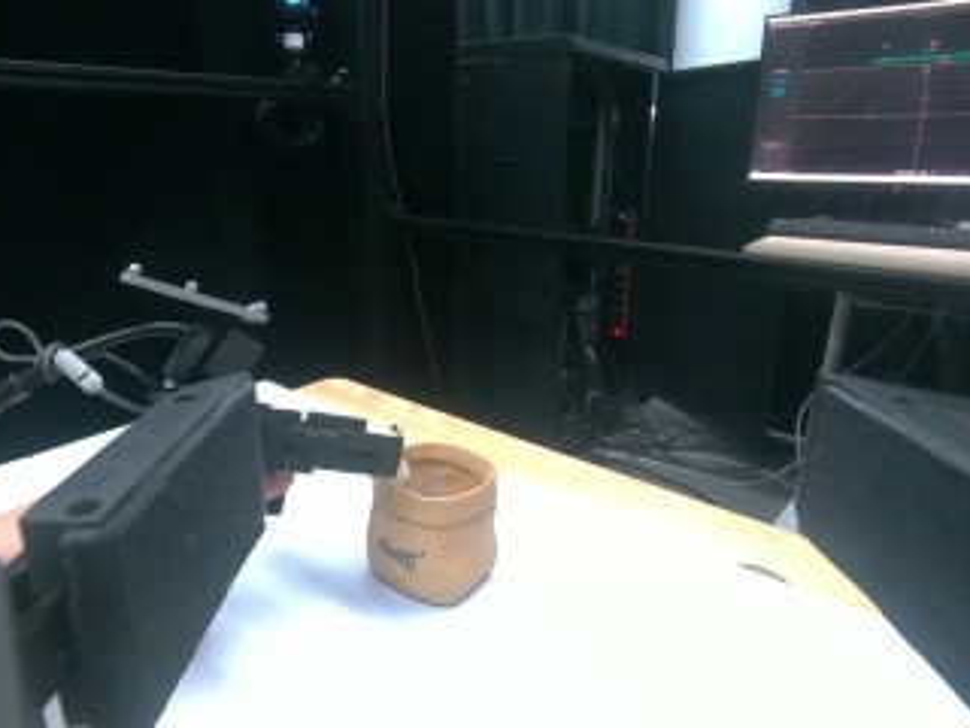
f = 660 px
How far should the jaws open to grab the pouch (centimeters)? Roughly is fine. Answer in a sentence.
=> The pouch is approximately 7 centimeters in width.
Range to the lit monitor (centimeters)? Roughly is fine. Answer in a sentence.
=> The distance between the lens and the lit monitor is 130 centimeters.
Quick one: depth of the pouch (centimeters)? Roughly is fine. Answer in a sentence.
=> The z-distance from the camera to the pouch is 38 centimeters.
